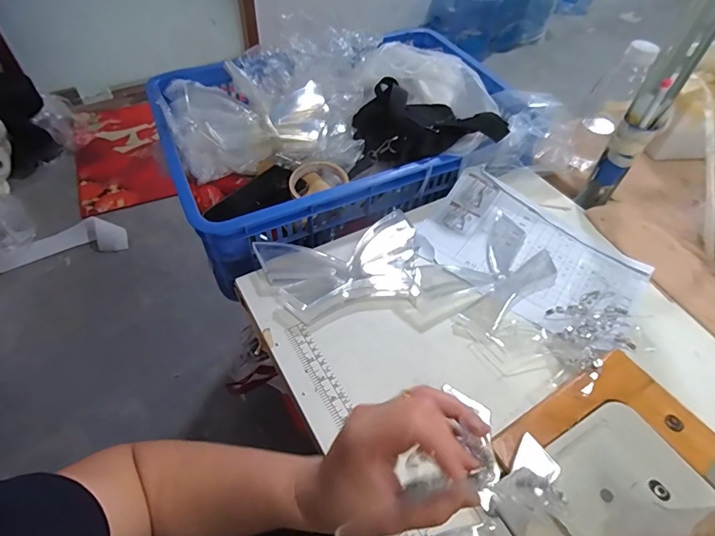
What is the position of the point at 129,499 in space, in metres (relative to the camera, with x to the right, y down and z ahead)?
(-0.167, 0.170, 0.297)

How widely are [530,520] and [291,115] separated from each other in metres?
0.587

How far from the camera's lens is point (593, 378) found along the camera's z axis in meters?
0.453

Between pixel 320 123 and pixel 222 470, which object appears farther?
pixel 320 123

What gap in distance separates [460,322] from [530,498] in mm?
194

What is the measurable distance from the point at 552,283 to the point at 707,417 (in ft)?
0.675

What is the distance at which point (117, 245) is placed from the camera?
4.598 feet

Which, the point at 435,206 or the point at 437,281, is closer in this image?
the point at 437,281

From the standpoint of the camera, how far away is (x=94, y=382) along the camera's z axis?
3.749 ft

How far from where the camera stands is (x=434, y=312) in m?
0.516

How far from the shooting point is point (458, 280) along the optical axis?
0.539 m

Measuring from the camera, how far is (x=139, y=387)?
1.147 meters

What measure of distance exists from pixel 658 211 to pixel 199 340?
1.119 metres

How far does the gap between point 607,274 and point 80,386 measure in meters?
1.290

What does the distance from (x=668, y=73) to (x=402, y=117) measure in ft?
1.069

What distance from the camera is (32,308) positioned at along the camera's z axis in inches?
50.16

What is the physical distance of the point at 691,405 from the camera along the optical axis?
44.0 cm

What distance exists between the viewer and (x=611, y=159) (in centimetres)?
58.6

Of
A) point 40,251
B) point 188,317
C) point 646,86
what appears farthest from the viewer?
point 40,251

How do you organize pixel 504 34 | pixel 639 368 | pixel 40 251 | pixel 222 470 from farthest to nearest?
pixel 504 34 > pixel 40 251 > pixel 639 368 > pixel 222 470

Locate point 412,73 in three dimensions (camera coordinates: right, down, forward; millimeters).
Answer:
(94, -334, 713)

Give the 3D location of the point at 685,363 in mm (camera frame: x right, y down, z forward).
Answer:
(375, 109, 488)

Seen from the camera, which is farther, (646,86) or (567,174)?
(567,174)
